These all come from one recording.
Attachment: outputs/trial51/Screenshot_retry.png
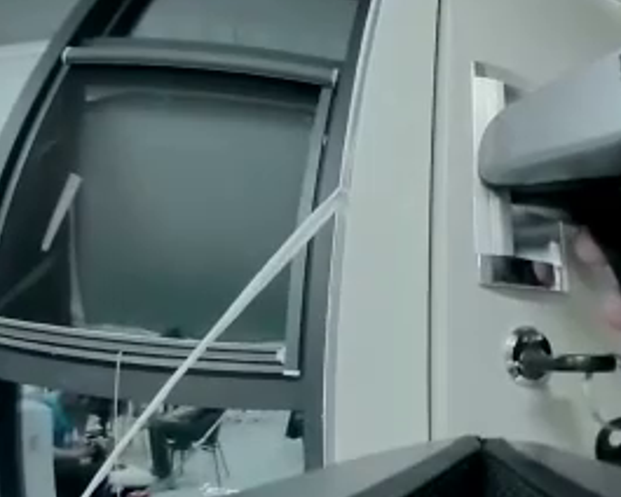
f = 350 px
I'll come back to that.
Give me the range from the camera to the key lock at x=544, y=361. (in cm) 9.9
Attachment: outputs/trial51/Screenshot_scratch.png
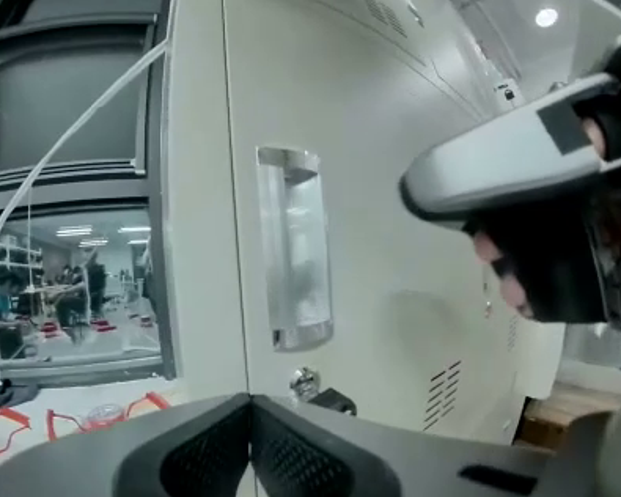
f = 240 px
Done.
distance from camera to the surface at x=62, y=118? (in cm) 55.9
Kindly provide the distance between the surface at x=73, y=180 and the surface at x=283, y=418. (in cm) 90.0
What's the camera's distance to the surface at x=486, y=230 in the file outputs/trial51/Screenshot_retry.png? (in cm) 12.1
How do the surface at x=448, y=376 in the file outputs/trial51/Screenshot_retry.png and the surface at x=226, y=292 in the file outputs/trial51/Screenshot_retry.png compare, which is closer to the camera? surface at x=448, y=376 in the file outputs/trial51/Screenshot_retry.png
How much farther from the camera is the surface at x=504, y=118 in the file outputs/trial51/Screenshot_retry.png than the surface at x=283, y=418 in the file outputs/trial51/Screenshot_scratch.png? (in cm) 2.1
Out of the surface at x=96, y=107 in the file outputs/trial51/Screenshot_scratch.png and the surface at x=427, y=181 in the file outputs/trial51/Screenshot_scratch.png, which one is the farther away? surface at x=96, y=107 in the file outputs/trial51/Screenshot_scratch.png
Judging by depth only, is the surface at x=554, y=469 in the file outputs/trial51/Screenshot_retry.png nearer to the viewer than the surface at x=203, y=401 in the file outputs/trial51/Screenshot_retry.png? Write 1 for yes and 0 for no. 1
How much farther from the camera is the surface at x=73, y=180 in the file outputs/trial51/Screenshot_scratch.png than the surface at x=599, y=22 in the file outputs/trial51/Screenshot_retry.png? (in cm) 33.4
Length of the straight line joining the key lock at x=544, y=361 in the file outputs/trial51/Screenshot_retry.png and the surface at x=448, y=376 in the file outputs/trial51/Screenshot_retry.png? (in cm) 3.5
